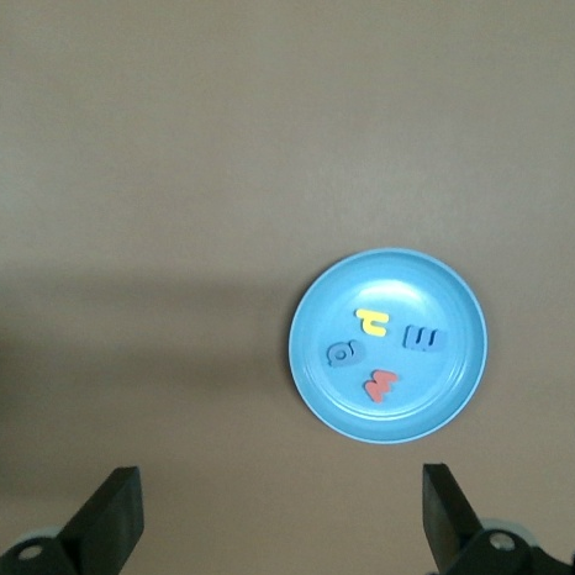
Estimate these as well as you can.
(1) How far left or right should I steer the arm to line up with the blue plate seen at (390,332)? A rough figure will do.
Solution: Just about 9 cm right.
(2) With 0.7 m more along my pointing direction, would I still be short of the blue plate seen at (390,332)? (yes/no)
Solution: No
